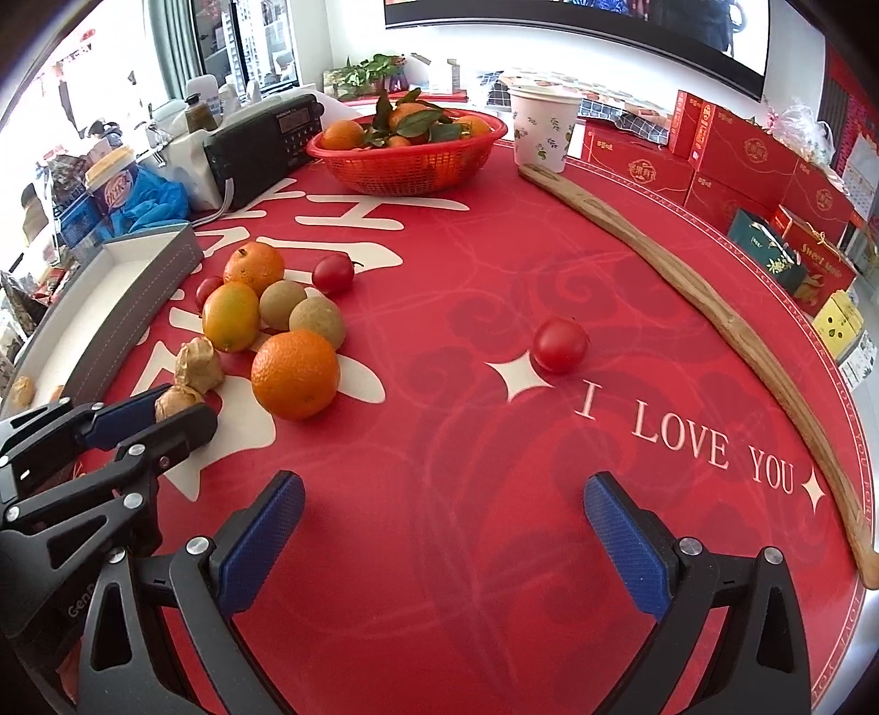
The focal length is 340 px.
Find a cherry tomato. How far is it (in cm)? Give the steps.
Location: (560, 341)
Edge pixels: (534, 336), (585, 353)
Span in pixels = √((585 − 534)² + (353 − 336)²) = 54 px
True span ≈ 2.2 cm
Depth = focal length × true span ÷ span in pixels = 340 × 2.2 ÷ 54 = 13.9 cm
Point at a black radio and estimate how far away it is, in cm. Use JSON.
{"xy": [261, 145], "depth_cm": 24.6}
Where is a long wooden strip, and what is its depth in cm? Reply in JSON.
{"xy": [669, 267], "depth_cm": 17.5}
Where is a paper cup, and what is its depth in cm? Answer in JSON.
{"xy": [544, 115], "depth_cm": 22.1}
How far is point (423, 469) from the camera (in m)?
0.120
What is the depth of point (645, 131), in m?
0.904
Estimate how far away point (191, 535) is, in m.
0.102
